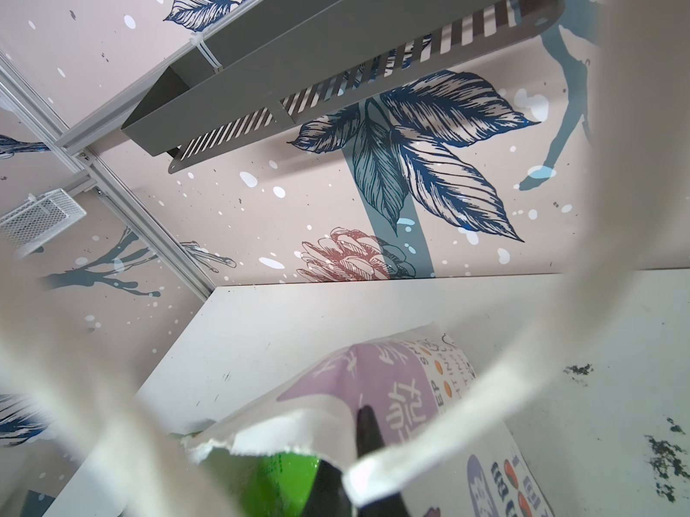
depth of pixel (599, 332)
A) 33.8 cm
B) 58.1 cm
A
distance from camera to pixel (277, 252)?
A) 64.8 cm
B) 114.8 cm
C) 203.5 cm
A
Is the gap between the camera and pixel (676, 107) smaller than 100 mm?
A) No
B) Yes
A
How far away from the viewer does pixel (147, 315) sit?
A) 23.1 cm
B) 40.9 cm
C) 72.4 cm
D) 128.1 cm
C
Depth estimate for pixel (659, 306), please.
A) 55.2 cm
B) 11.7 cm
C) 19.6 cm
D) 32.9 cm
D
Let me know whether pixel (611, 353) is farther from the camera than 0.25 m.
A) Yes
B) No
A
